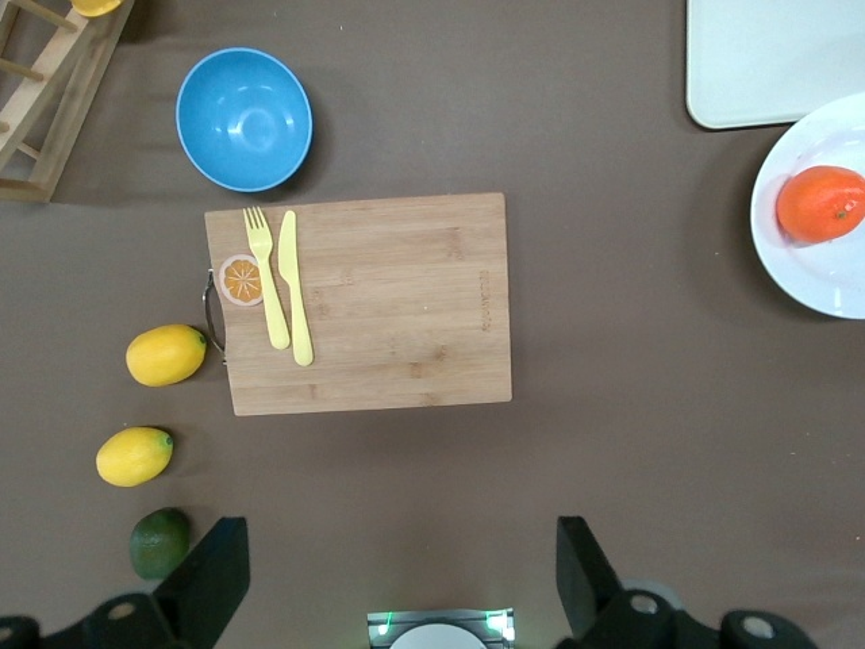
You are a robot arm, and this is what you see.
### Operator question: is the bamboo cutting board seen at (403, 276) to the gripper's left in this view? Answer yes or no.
Yes.

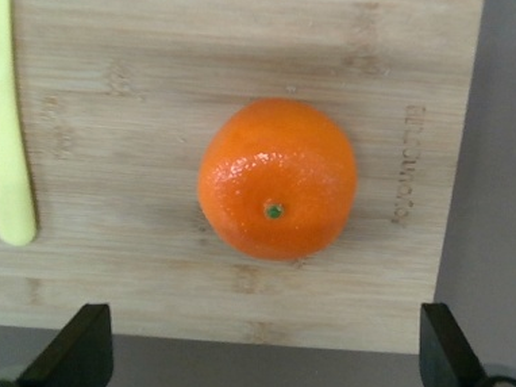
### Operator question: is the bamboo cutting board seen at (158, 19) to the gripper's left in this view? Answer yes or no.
Yes.

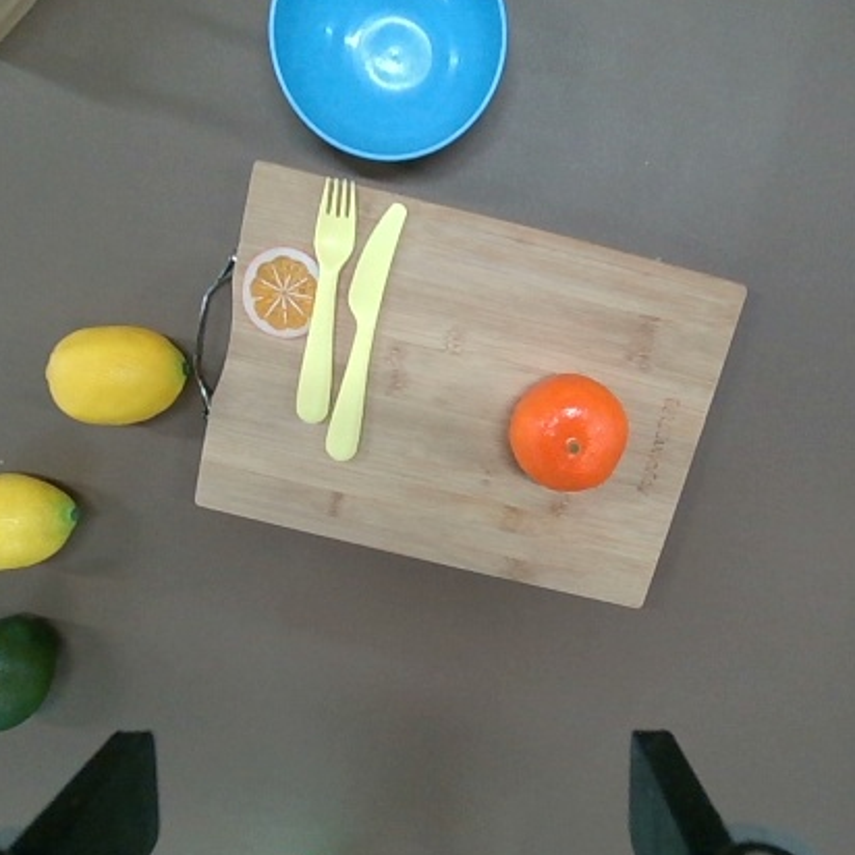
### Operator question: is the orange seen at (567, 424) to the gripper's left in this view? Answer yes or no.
No.

